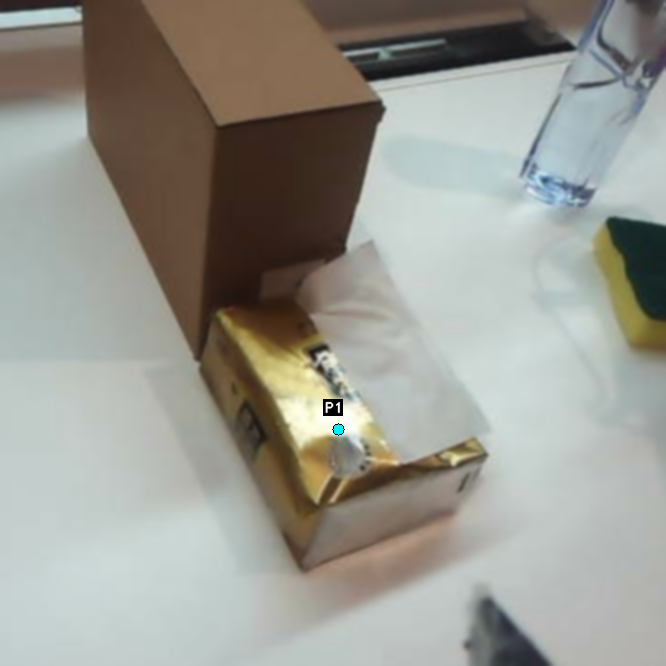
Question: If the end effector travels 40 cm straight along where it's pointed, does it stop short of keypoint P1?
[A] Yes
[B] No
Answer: B

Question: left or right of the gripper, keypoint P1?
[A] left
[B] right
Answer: B

